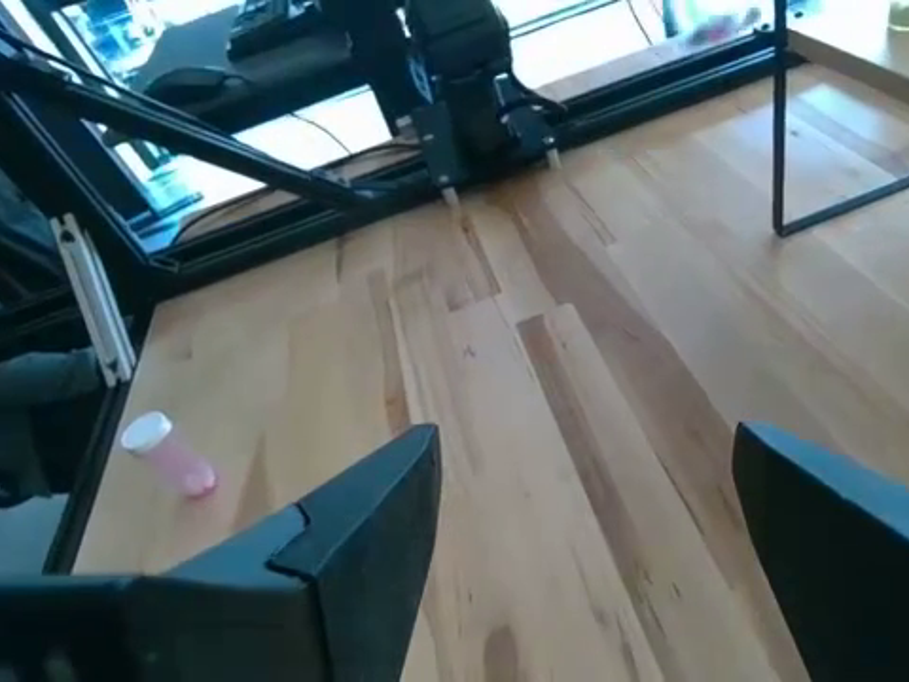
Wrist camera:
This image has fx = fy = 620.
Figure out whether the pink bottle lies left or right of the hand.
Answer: left
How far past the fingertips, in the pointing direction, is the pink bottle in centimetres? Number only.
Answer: 21.9
